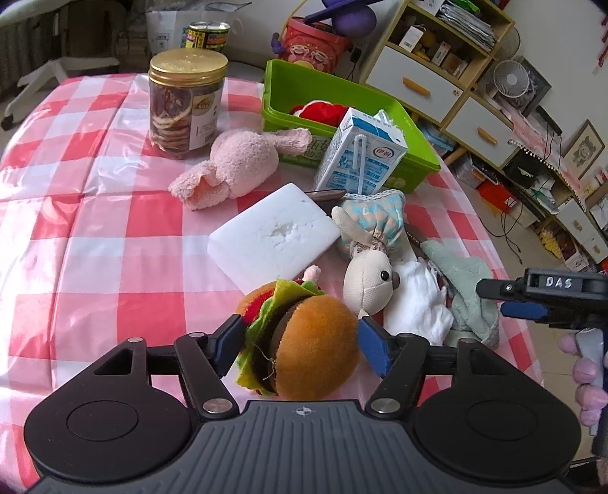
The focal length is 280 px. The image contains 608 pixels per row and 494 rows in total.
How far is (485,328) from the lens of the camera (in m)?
0.23

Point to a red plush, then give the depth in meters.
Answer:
[323, 112], 0.295 meters

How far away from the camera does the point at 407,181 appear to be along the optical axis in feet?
1.22

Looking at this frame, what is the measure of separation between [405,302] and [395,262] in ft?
0.16

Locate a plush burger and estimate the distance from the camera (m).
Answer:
(304, 342), 0.125 m

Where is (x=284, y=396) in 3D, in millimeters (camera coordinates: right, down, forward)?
(-9, 69, 128)

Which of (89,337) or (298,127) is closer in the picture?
(89,337)

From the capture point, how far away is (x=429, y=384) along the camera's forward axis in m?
0.24

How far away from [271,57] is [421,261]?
50.37 inches

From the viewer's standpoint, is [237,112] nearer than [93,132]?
No

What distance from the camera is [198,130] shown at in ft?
0.87

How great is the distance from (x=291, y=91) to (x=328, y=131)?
19.9 centimetres

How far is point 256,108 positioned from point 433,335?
15.18 inches

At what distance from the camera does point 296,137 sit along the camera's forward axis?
0.925 ft

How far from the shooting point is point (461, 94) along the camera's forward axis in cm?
86.1

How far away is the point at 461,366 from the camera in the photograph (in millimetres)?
73

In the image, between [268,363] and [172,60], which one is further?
[172,60]

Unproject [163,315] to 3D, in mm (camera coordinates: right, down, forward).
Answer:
(-106, 45, 195)

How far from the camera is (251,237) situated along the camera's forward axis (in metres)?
0.22

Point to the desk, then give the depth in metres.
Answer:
[95,227], 0.208 metres
